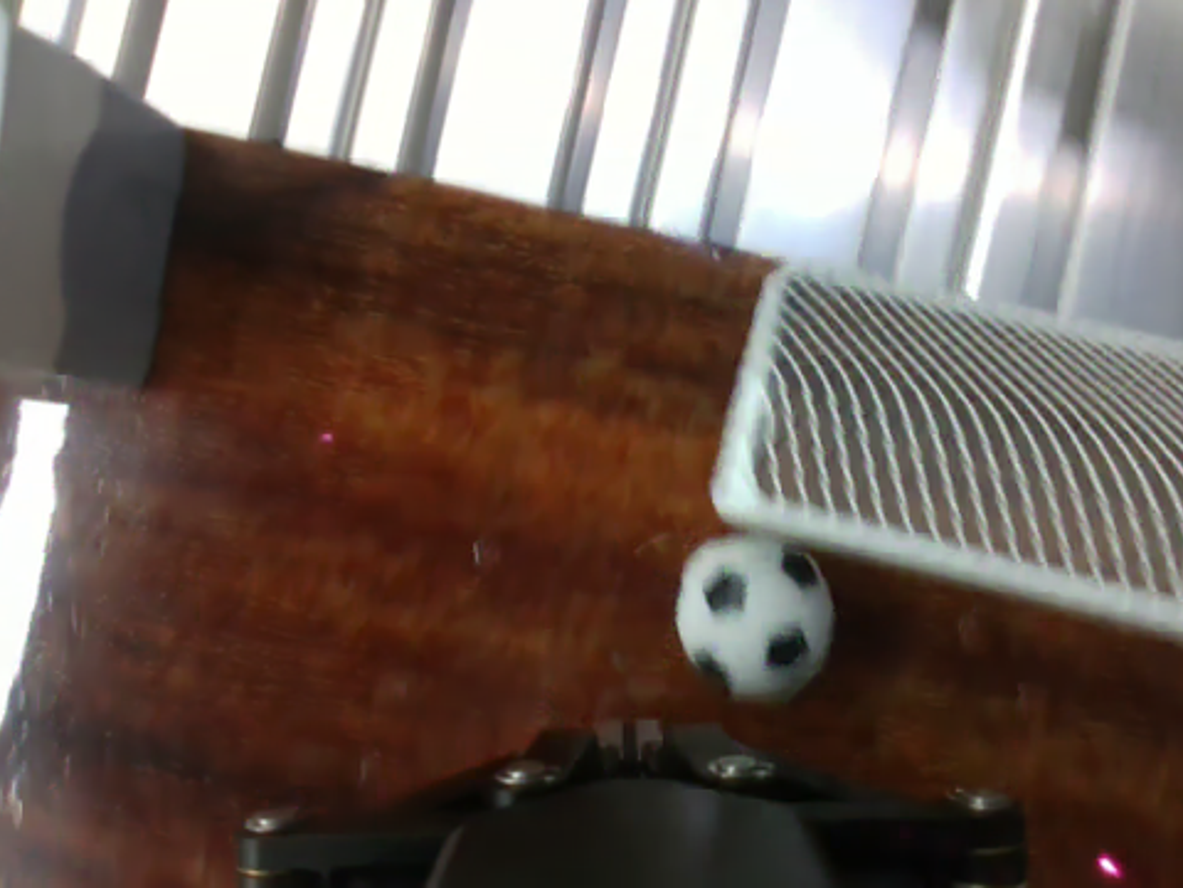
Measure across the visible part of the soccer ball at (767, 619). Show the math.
Actual span ≈ 3.5 cm
Opposite edges: (676, 619), (834, 619)
Apparent span = 834 - 676 = 158 px
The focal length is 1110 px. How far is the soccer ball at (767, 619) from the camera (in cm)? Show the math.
Depth = focal length · actual span / apparent span = 1110 · 3.5 / 158 = 24.6 cm
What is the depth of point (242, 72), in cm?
29.3
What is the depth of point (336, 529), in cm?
28.2
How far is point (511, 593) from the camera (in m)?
0.278
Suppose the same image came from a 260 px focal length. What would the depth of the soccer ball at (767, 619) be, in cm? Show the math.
Depth = focal length · actual span / apparent span = 260 · 3.5 / 158 = 5.8 cm
